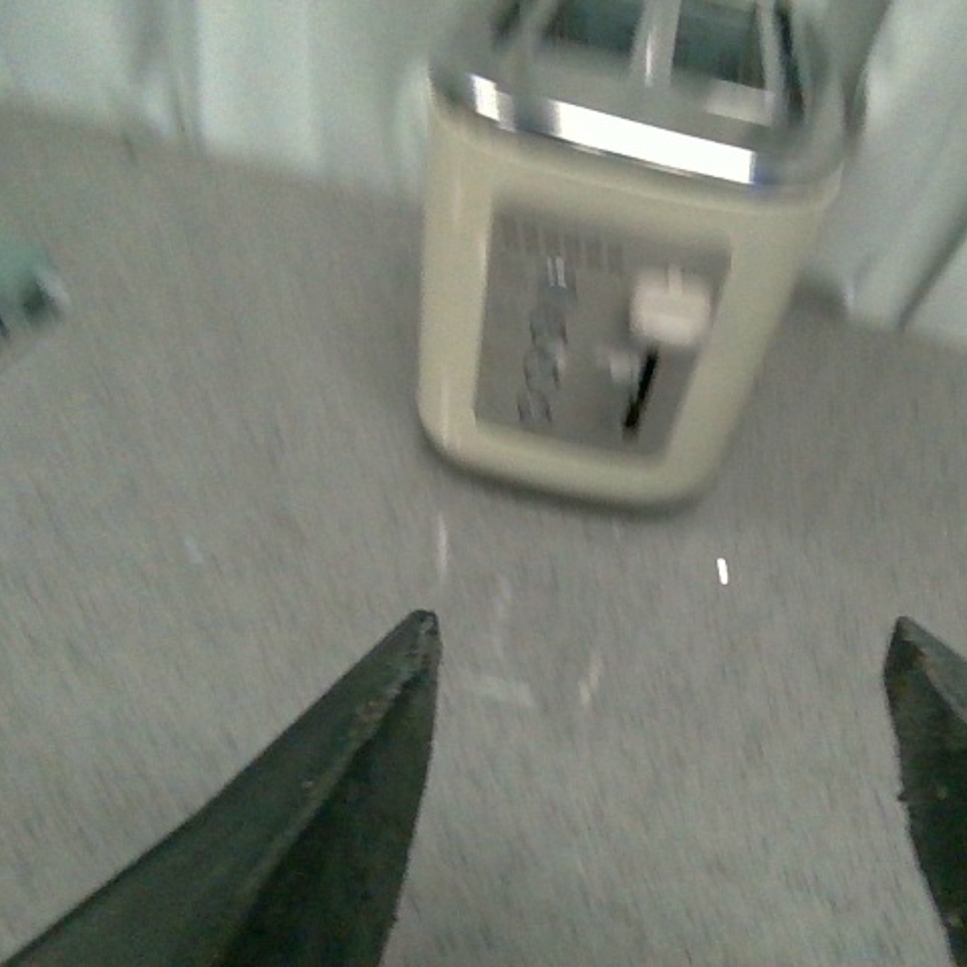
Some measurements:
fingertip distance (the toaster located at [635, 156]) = 8 in.
